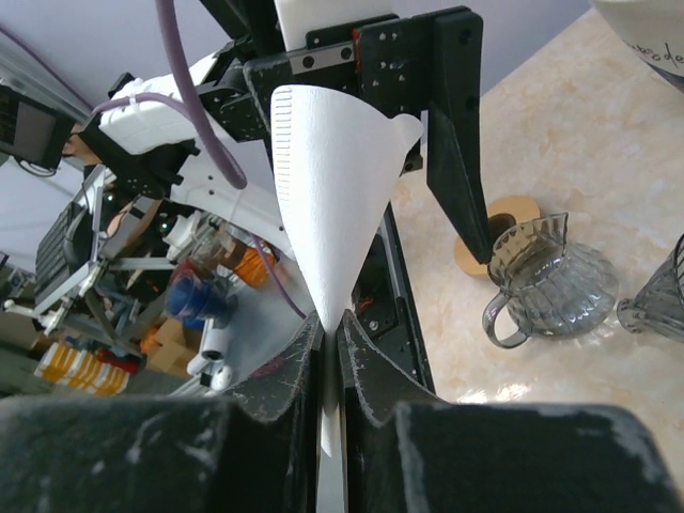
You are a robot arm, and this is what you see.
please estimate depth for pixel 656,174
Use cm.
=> ~44 cm
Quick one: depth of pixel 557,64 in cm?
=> ~63 cm
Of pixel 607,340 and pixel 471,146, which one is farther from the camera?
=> pixel 607,340
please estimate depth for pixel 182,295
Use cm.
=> ~93 cm
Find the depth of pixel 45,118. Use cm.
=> ~67 cm
